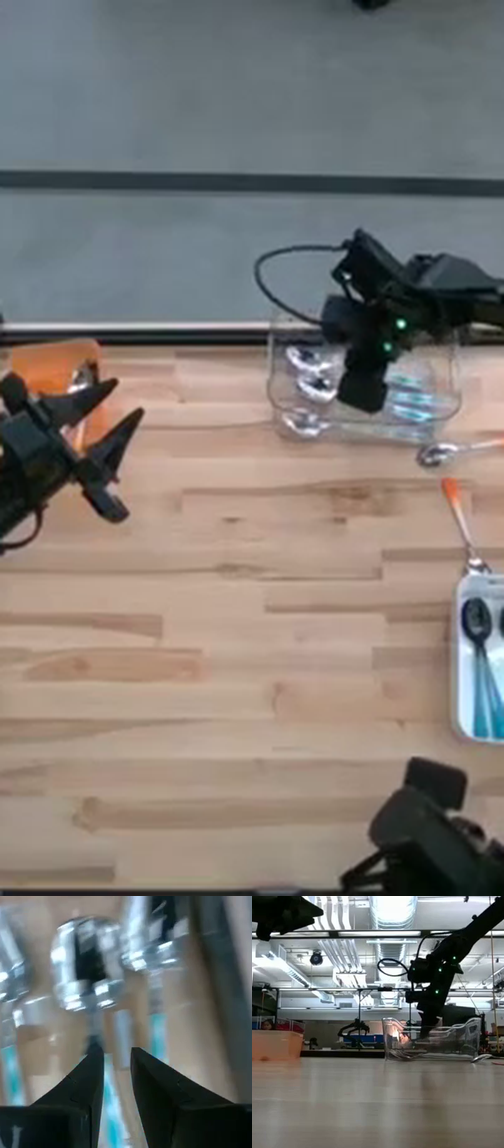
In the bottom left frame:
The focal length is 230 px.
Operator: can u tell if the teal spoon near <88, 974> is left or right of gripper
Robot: Left.
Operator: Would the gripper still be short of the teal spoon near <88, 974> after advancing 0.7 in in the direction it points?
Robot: Yes.
